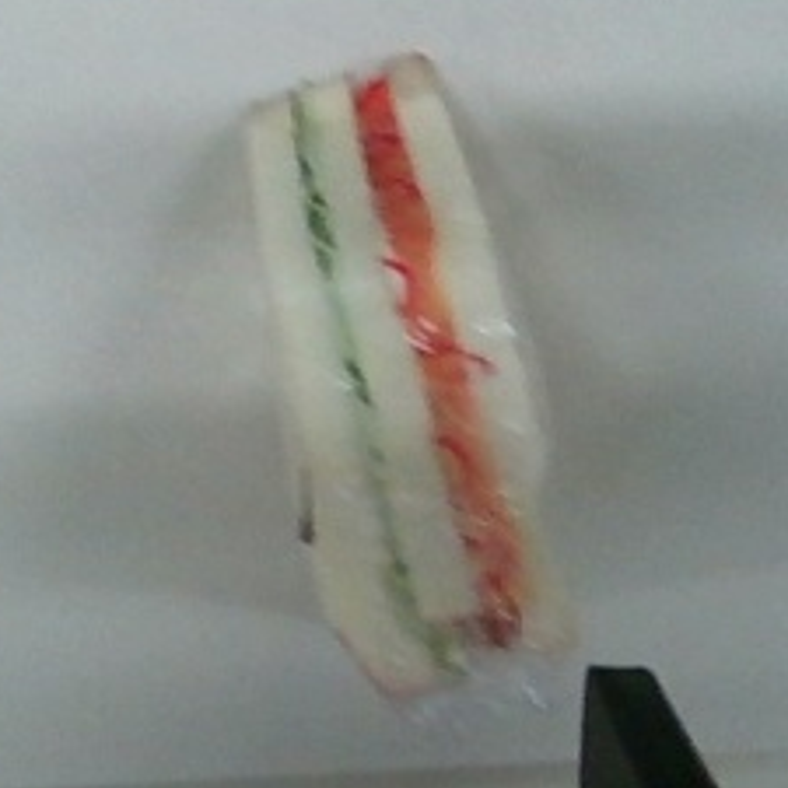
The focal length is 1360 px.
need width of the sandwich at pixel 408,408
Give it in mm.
about 56 mm
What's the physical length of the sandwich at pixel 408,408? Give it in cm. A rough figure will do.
about 14 cm
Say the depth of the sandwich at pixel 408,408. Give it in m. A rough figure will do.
about 0.30 m
